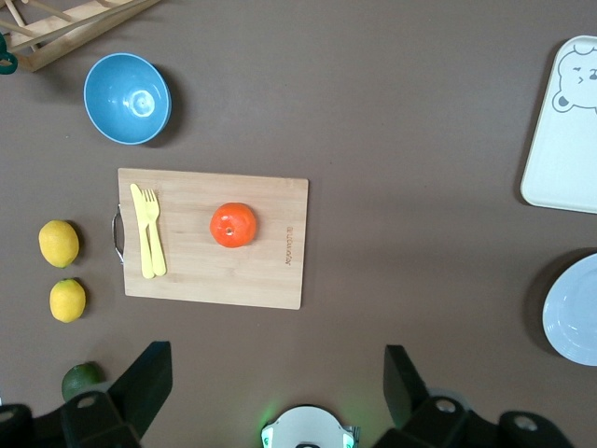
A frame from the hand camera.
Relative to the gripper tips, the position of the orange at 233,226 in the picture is higher.
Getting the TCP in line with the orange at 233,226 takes 9.8 centimetres left and 2.9 centimetres up.
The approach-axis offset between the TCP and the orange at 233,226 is 41.7 centimetres.
